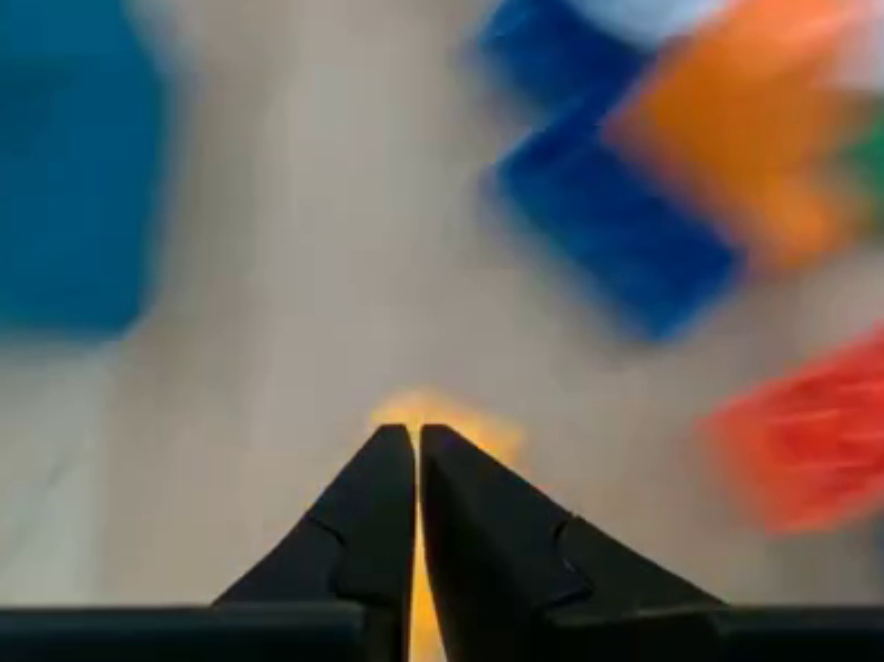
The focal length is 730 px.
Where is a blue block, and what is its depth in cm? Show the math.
Location: (660, 261)
Edges: (532, 138), (703, 309)
Apparent size = sqrt((703 - 532)^2 + (309 - 138)^2) = 242 px
Real size ≈ 6.1 cm
Depth = focal length * real size / apparent size = 730 * 6.1 / 242 = 18.4 cm
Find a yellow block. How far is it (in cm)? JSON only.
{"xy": [416, 407], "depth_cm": 20.2}
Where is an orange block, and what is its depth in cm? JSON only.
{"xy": [734, 115], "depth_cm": 16.2}
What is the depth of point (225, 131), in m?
0.236
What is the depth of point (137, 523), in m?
0.209
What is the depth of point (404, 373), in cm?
20.5
